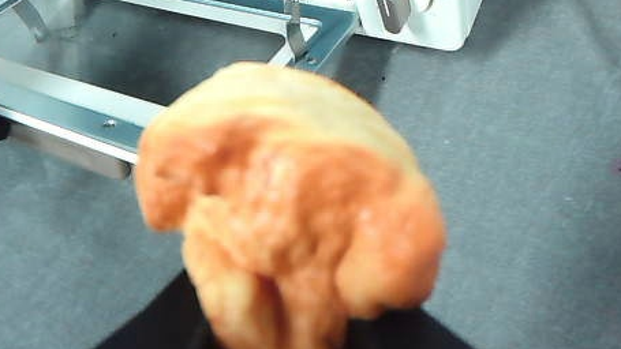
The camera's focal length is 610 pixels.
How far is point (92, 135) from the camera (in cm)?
35.7
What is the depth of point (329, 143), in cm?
8.2
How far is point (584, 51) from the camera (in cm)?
37.5
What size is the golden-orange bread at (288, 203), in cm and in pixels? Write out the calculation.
Real span ≈ 4.0 cm
Edges: (212, 77), (358, 317)
Span in pixels = √((358 − 212)² + (317 − 77)²) = 281 px
